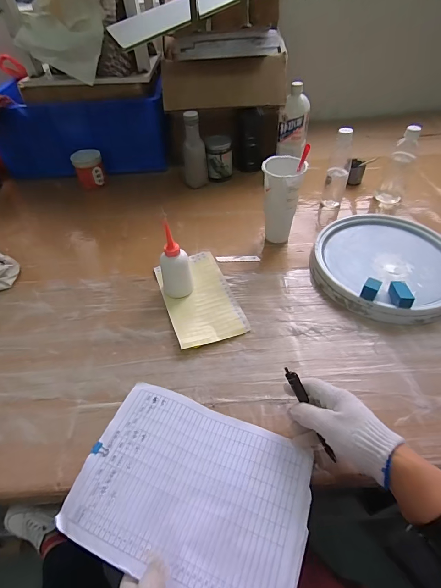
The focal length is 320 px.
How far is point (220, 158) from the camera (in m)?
0.93
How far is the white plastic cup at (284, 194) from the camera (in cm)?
71.2
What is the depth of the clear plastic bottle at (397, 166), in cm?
83.0
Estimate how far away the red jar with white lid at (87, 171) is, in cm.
96.2
